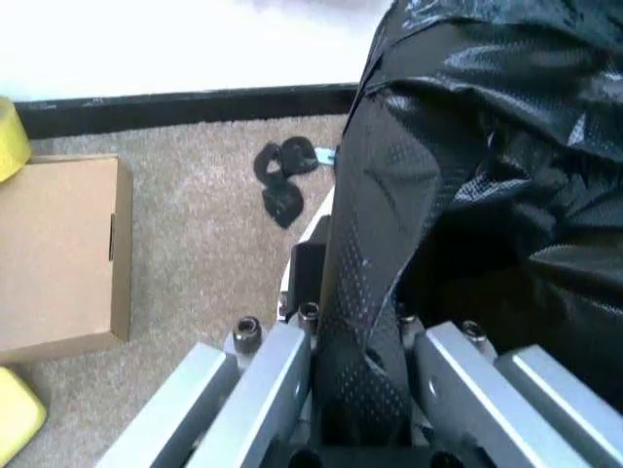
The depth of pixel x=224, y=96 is fifty-one centimetres.
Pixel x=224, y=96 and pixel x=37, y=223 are twenty-eight centimetres apart.
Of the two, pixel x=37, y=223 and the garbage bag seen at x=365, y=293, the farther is pixel x=37, y=223.
